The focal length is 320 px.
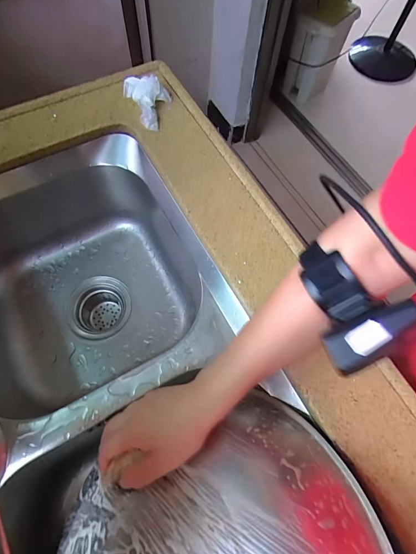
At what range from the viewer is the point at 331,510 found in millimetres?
251

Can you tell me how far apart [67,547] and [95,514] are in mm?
53

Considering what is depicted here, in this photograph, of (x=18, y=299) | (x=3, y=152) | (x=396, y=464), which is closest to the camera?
(x=396, y=464)

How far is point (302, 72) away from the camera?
59.69 inches

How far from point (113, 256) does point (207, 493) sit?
16.38 inches

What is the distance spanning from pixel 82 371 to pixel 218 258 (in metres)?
0.291

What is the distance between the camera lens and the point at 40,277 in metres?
0.552

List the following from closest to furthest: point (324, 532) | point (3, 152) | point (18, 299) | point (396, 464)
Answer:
1. point (324, 532)
2. point (396, 464)
3. point (3, 152)
4. point (18, 299)

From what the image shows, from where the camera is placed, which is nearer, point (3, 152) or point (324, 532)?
point (324, 532)

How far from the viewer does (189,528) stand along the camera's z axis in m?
0.257

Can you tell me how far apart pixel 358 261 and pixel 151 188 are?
0.308 m

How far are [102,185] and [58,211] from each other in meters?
0.089

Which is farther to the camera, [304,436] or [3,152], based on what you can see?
[3,152]

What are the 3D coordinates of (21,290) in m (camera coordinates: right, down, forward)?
(-0.312, 0.023, 0.538)

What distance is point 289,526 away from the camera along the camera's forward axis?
0.772 ft

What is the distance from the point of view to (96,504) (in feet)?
1.082

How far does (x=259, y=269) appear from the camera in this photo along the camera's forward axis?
0.375 meters

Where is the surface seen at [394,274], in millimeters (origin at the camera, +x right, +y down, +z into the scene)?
(141, -2, 243)

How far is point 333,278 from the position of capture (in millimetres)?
243

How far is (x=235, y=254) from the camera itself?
381mm

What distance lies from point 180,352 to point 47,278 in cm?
31.9

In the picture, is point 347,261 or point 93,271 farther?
point 93,271

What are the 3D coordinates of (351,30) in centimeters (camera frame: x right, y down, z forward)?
(66.6, -114.0, 148.3)
